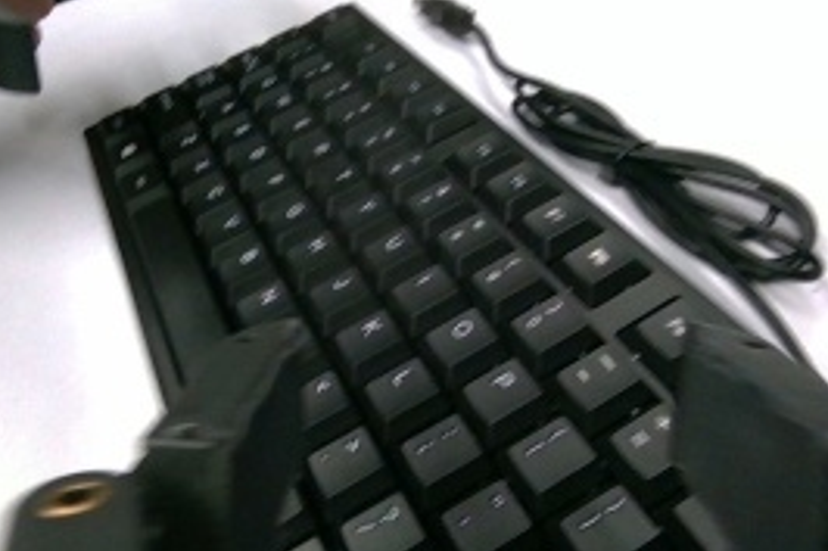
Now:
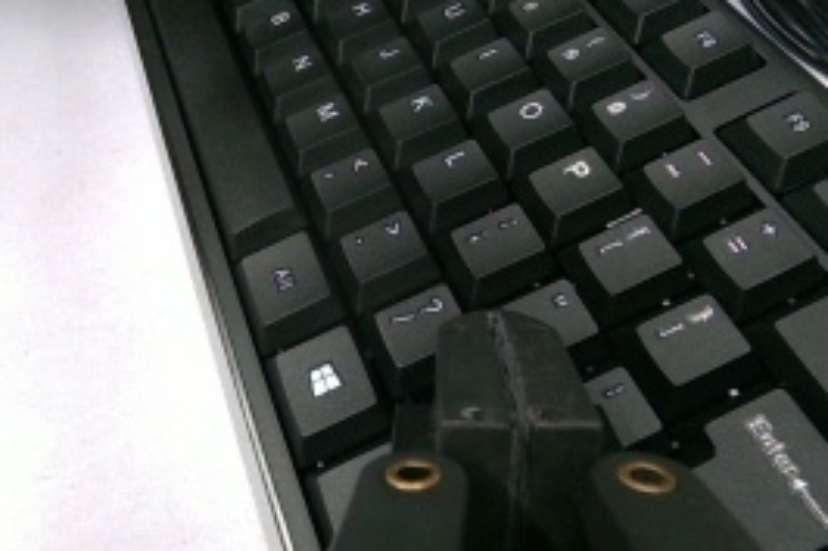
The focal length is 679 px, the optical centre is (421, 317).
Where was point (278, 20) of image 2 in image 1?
[248, 257]
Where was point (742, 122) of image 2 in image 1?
[635, 328]
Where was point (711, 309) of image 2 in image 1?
[622, 499]
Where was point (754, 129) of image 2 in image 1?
[644, 334]
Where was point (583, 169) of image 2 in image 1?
[509, 379]
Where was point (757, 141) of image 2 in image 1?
[647, 345]
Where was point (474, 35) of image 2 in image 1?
[412, 263]
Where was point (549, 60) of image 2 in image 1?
[475, 283]
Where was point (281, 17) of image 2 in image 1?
[251, 254]
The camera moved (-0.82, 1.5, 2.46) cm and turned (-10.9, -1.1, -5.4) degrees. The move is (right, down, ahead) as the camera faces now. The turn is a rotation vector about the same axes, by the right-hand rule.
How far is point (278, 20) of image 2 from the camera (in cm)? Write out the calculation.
Match in image 1: (248, 257)
Lens distortion: small
Without the rotation = (248, 257) rotated by (10.9, 1.1, 5.4) degrees = (268, 107)
Shift in y = 107 - 20 = 87 px
Pixels from centre = 107 - 317 = -210 px
Depth = (focal length * move down - pixels from centre * move ahead) / shift = (679 * 1.5 - (-210) * 2.46) / 87 = (1018.5 - (-516.6)) / 87 = 1535.1 / 87 = 17.6 cm
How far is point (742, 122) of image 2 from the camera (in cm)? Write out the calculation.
Match in image 1: (635, 328)
Lens distortion: small
Without the rotation = (635, 328) rotated by (10.9, 1.1, 5.4) degrees = (656, 219)
Shift in y = 219 - 122 = 97 px
Pixels from centre = 219 - 317 = -98 px
Depth = (focal length * move down - pixels from centre * move ahead) / shift = (679 * 1.5 - (-98) * 2.46) / 97 = (1018.5 - (-241.08)) / 97 = 1259.58 / 97 = 13.0 cm
